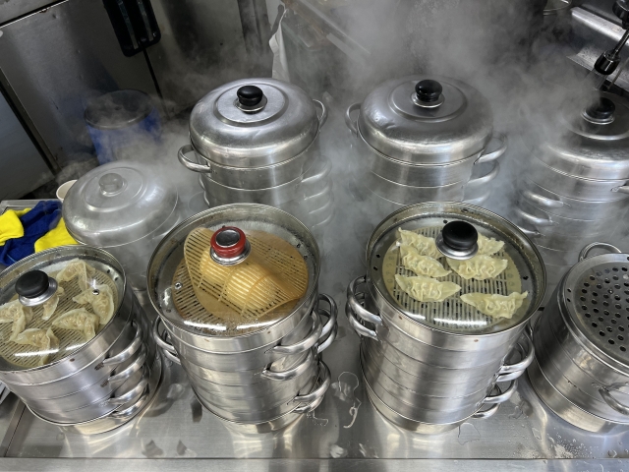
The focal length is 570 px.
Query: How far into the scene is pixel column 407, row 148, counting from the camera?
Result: Around 112.3 centimeters.
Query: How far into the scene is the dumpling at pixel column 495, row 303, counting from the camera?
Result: Around 88.2 centimeters.
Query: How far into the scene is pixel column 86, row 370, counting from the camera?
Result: Around 94.5 centimeters.
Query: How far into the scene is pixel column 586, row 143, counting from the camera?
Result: Around 114.7 centimeters.
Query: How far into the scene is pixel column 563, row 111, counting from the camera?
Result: Around 121.3 centimeters.
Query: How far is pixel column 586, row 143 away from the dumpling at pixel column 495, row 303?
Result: Approximately 47.8 centimeters.
